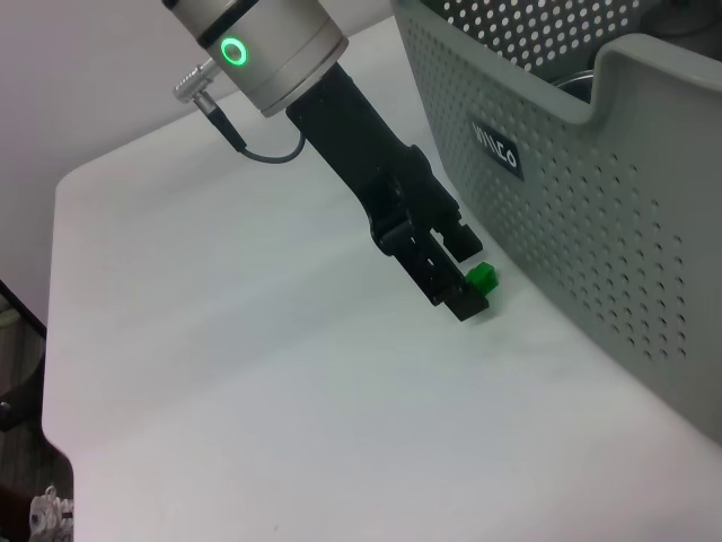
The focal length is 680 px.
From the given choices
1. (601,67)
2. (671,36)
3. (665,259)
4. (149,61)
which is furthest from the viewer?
(149,61)

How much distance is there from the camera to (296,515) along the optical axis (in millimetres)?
351

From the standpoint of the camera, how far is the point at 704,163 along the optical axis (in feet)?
0.663

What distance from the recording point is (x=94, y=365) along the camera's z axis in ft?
1.632

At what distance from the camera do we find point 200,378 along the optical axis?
44.9 cm

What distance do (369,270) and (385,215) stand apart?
12.8 centimetres

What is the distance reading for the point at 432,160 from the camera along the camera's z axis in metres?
0.540

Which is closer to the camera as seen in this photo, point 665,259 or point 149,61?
point 665,259

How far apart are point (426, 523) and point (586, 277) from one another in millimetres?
138

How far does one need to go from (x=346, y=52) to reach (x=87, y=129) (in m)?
0.292

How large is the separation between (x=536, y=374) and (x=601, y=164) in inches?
5.72

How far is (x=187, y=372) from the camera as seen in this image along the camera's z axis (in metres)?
0.459

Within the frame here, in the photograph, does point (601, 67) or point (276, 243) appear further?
point (276, 243)

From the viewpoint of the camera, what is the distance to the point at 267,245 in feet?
1.751

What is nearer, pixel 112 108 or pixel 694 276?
pixel 694 276

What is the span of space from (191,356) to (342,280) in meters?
0.116

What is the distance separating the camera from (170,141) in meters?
0.729

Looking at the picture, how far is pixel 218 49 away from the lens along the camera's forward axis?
293 mm

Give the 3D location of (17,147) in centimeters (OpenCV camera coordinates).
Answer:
(-37.2, -13.5, 73.2)

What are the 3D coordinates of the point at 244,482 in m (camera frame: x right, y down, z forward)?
(-0.068, 0.114, 0.377)

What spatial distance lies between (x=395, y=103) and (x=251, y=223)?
179 mm

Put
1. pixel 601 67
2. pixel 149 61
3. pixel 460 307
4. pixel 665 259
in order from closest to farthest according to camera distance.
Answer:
pixel 601 67 < pixel 665 259 < pixel 460 307 < pixel 149 61

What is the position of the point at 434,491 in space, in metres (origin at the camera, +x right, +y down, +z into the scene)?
(0.033, 0.106, 0.335)
